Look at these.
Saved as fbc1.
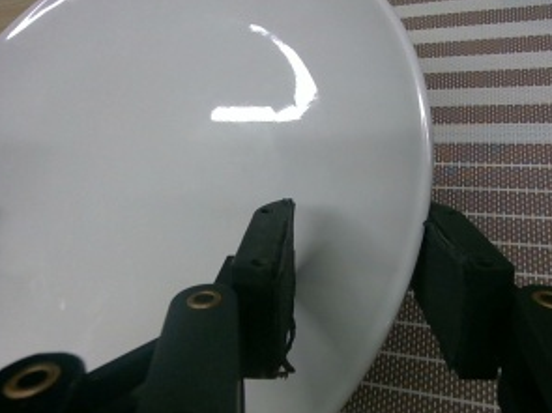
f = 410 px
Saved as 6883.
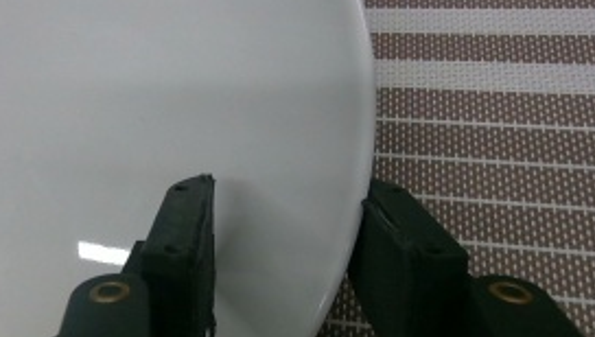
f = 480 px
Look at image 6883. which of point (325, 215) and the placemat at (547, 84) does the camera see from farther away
The placemat at (547, 84).
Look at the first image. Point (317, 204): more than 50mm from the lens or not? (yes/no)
Yes.
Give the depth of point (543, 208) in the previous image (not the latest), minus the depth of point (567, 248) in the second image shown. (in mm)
26mm.
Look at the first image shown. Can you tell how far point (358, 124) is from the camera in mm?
107mm.
